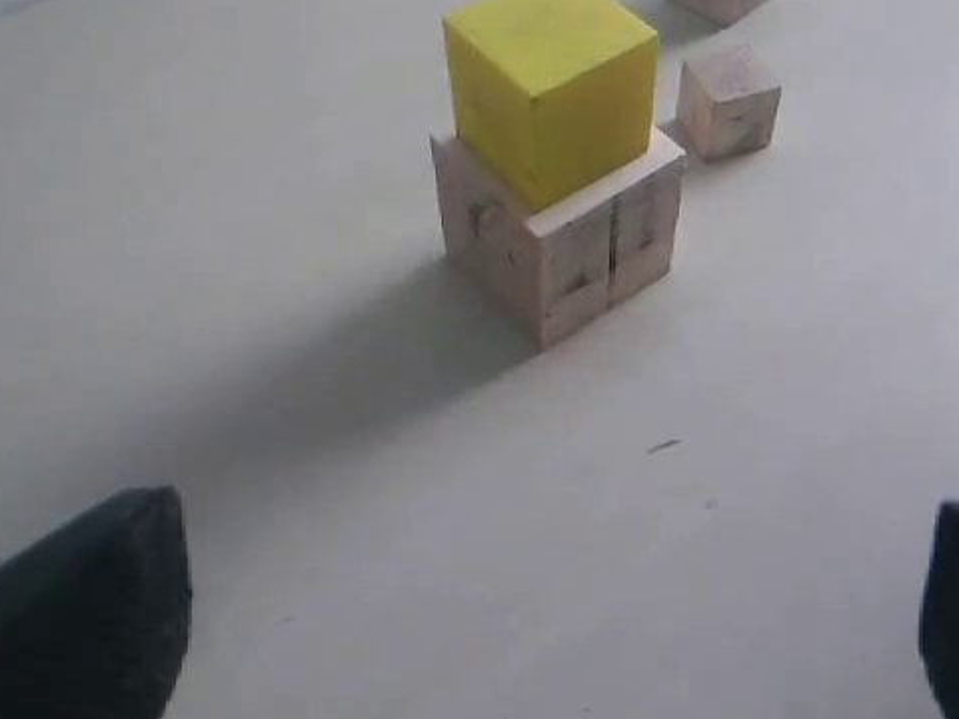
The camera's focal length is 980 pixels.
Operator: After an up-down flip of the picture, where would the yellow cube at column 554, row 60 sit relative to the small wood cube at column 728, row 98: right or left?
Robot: left
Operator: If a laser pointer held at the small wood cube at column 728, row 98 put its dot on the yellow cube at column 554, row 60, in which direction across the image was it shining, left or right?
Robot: left
